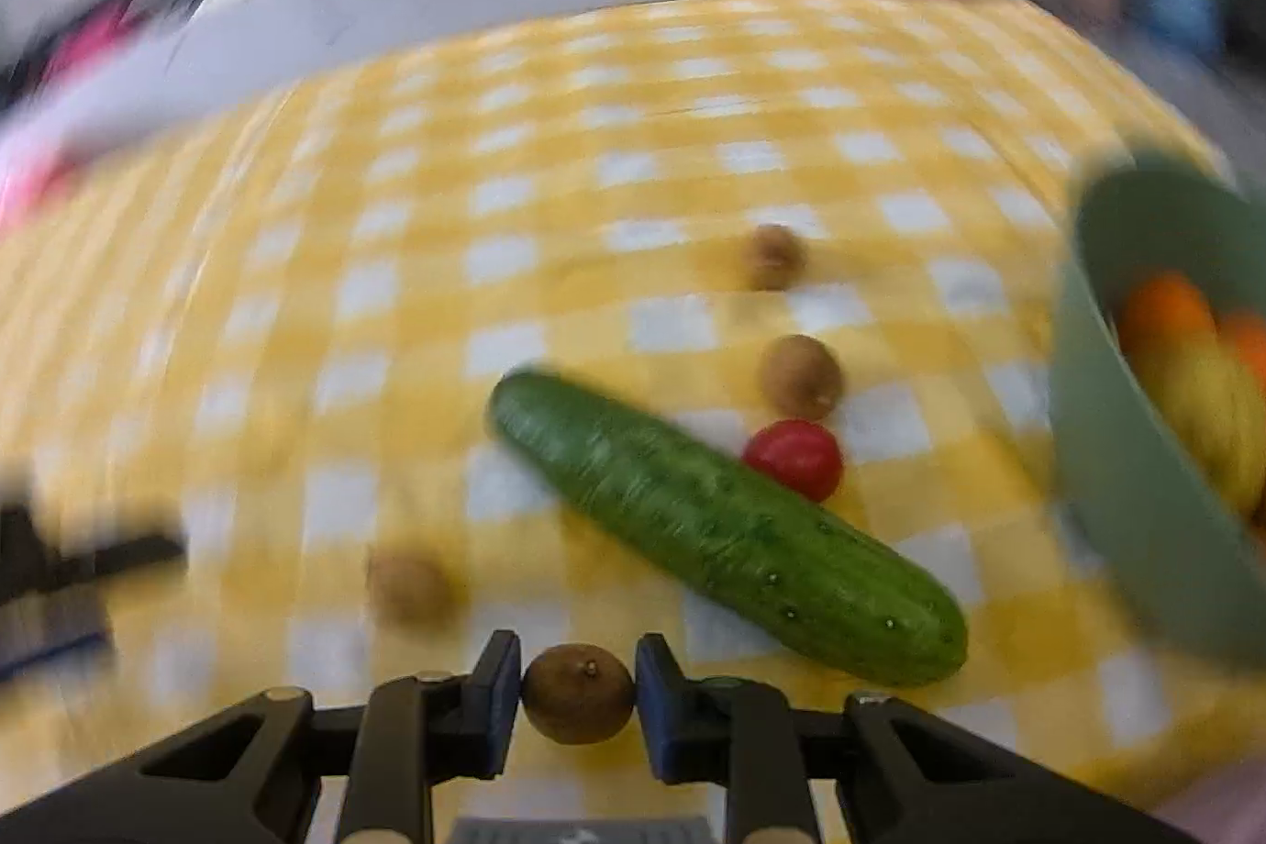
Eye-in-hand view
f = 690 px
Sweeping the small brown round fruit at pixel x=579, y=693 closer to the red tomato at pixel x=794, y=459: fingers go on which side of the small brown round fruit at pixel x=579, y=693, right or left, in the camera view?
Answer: Left.
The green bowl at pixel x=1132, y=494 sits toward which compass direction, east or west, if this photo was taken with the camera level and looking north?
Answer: East.
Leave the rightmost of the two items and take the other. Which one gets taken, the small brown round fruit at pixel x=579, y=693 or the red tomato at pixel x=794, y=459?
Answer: The small brown round fruit.
